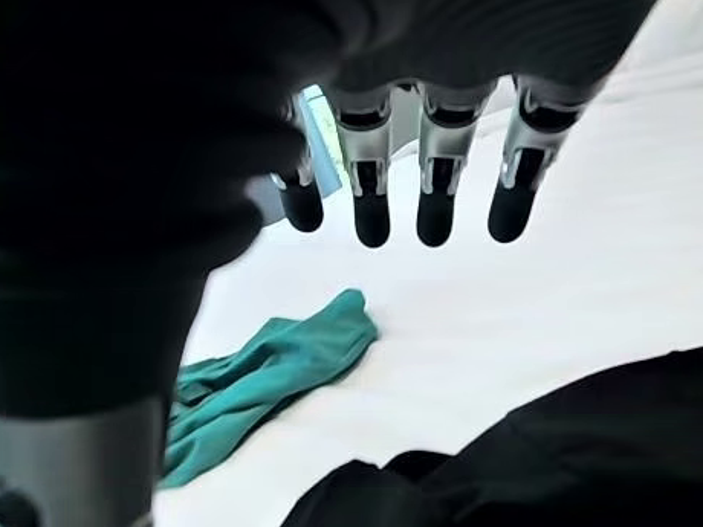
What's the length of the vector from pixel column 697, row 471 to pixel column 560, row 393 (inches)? 2.8 in
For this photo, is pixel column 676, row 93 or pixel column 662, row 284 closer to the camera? pixel column 662, row 284
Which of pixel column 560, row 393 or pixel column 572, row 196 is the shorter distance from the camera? pixel column 560, row 393
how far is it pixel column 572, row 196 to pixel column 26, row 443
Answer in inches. 23.4 in
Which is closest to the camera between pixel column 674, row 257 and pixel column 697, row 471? pixel column 697, row 471
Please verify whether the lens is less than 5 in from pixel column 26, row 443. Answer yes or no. yes
